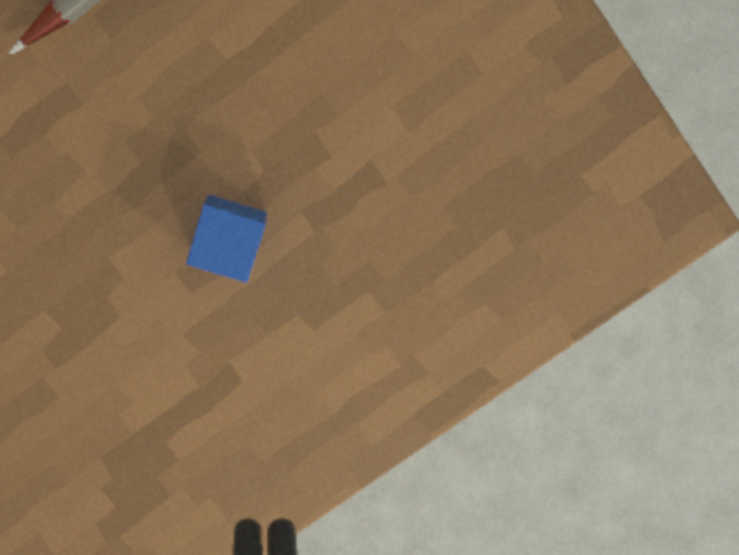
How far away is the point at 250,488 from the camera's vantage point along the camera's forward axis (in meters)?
0.462

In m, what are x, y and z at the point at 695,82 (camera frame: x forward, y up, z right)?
(1.402, 0.303, 0.497)

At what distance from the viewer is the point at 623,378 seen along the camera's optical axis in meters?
1.514

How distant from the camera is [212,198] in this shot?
41.1cm

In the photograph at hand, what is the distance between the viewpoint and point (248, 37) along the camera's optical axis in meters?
0.405

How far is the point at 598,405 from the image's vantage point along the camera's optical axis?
59.90 inches

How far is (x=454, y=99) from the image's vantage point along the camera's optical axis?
1.388 ft

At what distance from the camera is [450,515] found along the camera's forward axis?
5.072ft

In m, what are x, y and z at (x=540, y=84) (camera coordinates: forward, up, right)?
(0.426, 0.093, 0.080)

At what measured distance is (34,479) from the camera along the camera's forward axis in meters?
0.448
